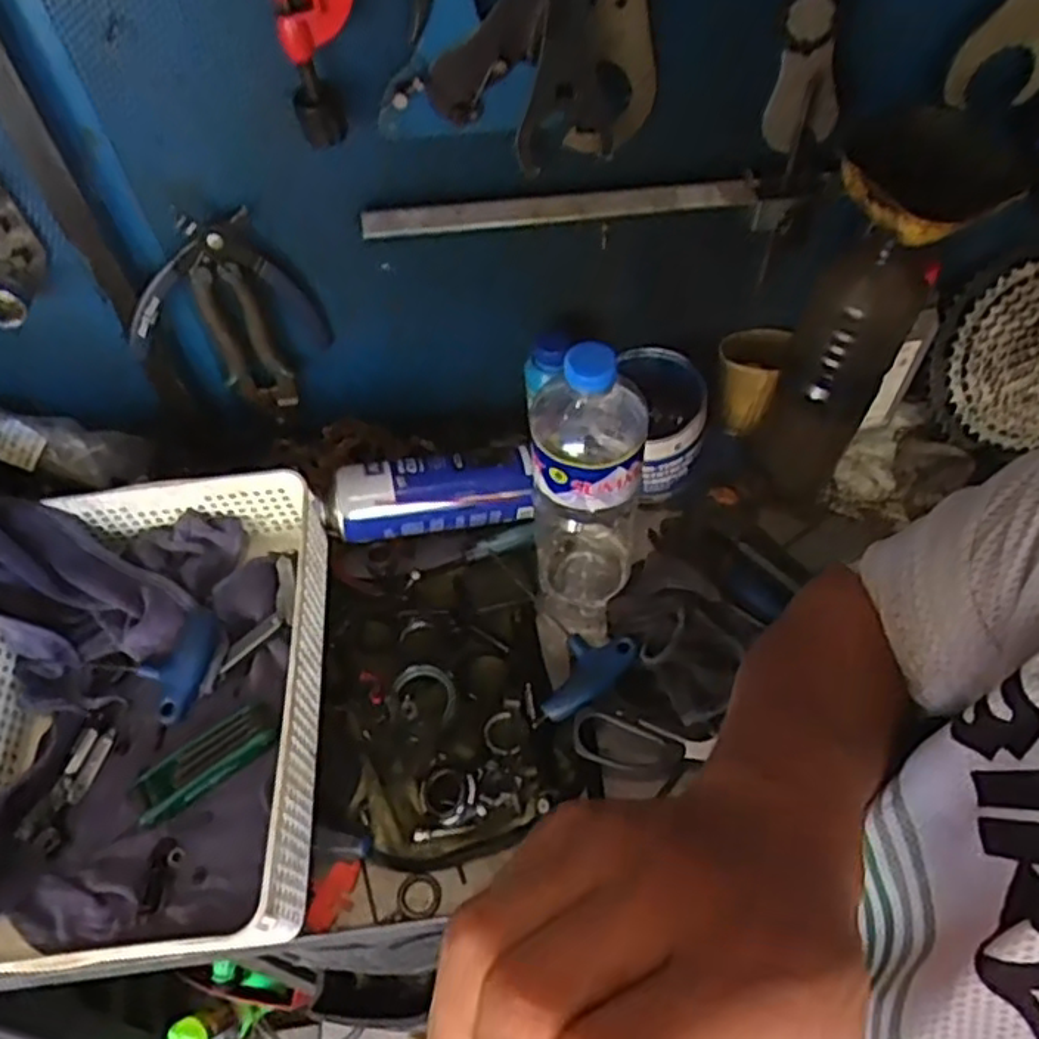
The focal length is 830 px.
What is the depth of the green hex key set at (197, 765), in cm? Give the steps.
Edge pixels: (139, 818), (277, 722)
True size ≈ 12.1 cm
Size in the image = √((277 - 139)² + (818 - 722)²) = 168 px
Depth = focal length · true size / size in the image = 830 · 12.1 / 168 = 59.8 cm
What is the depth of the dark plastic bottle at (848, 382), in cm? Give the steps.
Edge pixels: (899, 244), (767, 495)
True size ≈ 22.5 cm
Size in the image = √((899 - 767)² + (495 - 244)²) = 284 px
Depth = focal length · true size / size in the image = 830 · 22.5 / 284 = 65.8 cm
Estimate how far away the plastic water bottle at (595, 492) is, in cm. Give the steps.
Edge pixels: (588, 341), (588, 640)
True size ≈ 22.0 cm
Size in the image = 640 - 341 = 299 px
Depth = focal length · true size / size in the image = 830 · 22.0 / 299 = 61.1 cm
